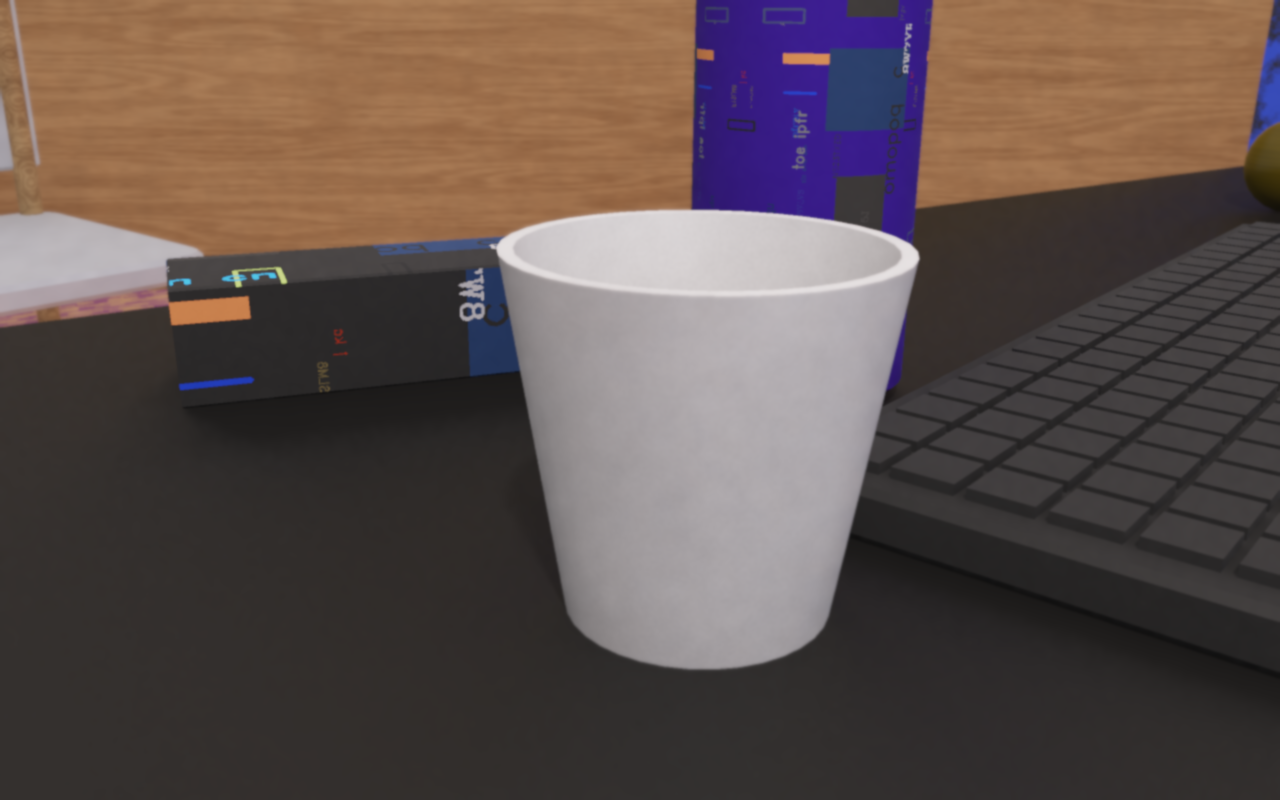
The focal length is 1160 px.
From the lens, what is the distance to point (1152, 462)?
27.6 cm

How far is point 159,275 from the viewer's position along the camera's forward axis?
1267 millimetres

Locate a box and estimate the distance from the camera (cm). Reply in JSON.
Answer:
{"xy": [337, 319], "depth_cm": 36.6}

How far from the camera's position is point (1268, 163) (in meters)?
0.69

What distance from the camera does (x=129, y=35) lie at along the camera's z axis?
2.86 metres

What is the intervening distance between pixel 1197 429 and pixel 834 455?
142 millimetres

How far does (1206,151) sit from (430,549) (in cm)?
341.7

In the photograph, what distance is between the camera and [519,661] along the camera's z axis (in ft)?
0.73

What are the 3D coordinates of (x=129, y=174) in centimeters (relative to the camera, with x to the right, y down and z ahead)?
(-130.5, -57.7, 296.3)

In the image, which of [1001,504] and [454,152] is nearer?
[1001,504]

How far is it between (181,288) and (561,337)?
0.635ft

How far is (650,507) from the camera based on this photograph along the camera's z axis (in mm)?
205

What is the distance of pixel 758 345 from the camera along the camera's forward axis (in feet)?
0.62

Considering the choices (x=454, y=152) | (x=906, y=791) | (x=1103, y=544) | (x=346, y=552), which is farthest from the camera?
(x=454, y=152)

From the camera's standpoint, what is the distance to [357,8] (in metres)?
2.88

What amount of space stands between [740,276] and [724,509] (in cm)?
7.2

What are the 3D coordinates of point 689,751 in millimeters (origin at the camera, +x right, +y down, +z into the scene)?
(8, 60, 196)

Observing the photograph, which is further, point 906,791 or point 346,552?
point 346,552
